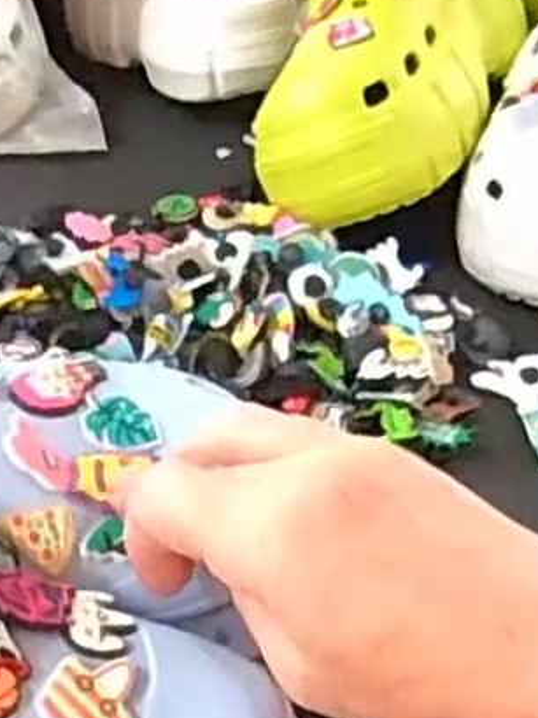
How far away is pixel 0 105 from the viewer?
28.40 inches

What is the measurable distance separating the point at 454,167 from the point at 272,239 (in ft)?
0.364

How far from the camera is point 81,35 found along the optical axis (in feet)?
2.860

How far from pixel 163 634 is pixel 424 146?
1.182 feet

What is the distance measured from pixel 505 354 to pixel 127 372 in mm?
231

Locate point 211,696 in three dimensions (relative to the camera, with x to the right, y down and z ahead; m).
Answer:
(-0.016, 0.091, 0.306)

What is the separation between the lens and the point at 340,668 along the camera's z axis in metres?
0.274

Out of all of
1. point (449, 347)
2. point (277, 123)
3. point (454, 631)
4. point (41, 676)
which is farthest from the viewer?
point (277, 123)

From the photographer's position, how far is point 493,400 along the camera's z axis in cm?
53.6

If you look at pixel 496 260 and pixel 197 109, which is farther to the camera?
pixel 197 109

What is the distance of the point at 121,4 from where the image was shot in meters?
0.821

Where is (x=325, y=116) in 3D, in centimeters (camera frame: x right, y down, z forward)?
(2.9, -12.4, 59.7)

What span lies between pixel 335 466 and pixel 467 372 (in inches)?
11.11

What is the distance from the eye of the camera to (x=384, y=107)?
58.8 centimetres

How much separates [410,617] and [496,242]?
0.355 m

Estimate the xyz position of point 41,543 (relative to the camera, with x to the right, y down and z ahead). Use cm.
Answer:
(-6.7, 5.4, 33.7)

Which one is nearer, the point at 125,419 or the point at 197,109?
the point at 125,419

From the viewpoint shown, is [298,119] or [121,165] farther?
[121,165]

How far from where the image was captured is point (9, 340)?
55.2 centimetres

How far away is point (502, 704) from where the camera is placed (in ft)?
0.868

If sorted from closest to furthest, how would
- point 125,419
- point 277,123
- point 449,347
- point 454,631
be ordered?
point 454,631, point 125,419, point 449,347, point 277,123

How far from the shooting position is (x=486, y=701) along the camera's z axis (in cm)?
26.5

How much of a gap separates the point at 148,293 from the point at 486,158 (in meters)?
0.202
